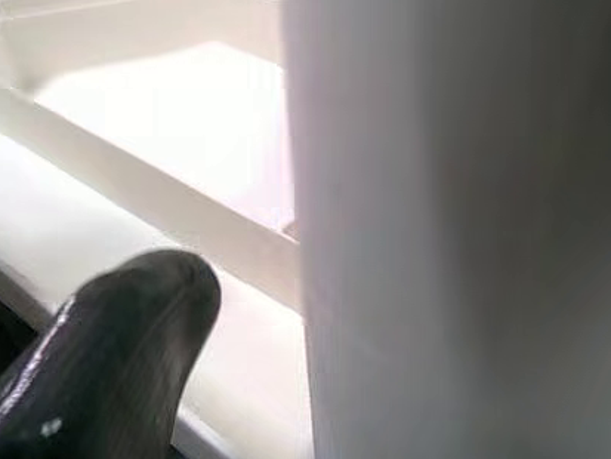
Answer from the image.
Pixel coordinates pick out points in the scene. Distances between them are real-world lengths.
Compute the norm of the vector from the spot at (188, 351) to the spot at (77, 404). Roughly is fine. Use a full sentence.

The vector from the spot at (188, 351) to the spot at (77, 404) has a length of 2 cm.

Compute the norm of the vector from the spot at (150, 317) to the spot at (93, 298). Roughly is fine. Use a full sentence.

The vector from the spot at (150, 317) to the spot at (93, 298) has a length of 1 cm.

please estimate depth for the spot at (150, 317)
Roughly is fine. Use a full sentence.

From where the picture was taken, the spot at (150, 317) is about 7 cm away.

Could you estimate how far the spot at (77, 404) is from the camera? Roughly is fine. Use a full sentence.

In this image, the depth of the spot at (77, 404) is roughly 6 cm.

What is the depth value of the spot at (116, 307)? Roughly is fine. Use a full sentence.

In camera coordinates, the spot at (116, 307) has a depth of 7 cm.

